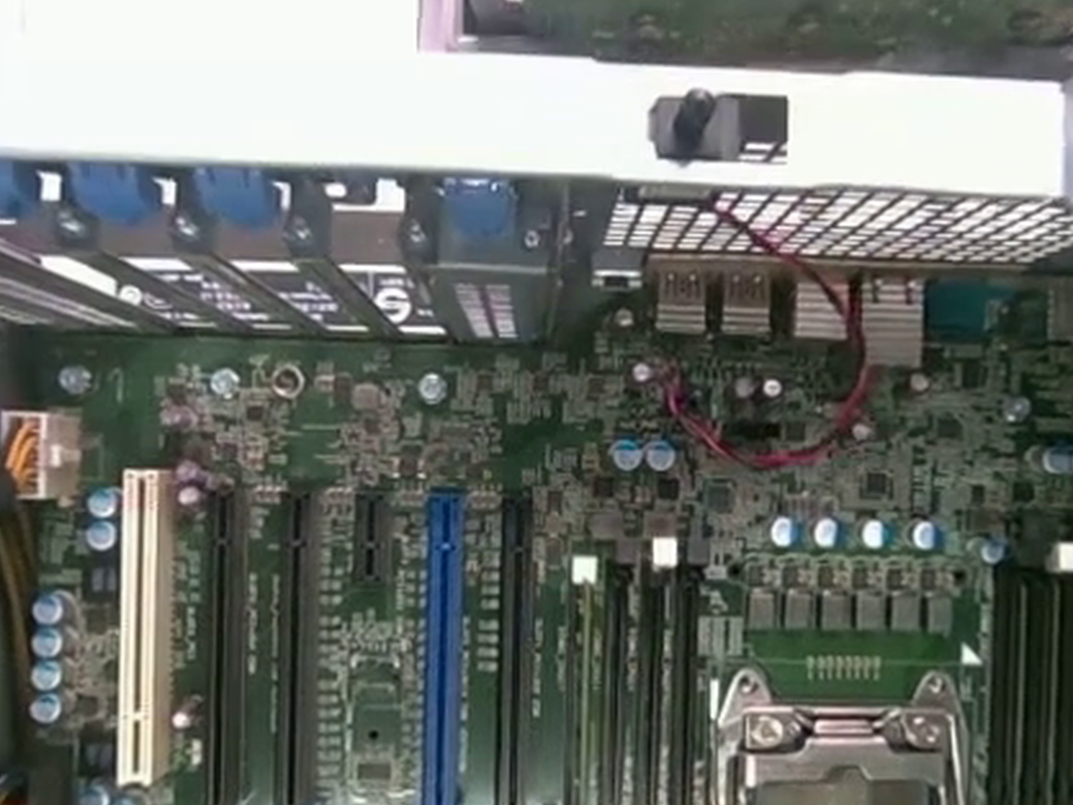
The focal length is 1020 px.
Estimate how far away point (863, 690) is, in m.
0.296
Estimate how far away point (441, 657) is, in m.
0.284
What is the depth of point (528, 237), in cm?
18.0
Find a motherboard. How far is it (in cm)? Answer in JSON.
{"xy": [394, 613], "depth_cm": 29.0}
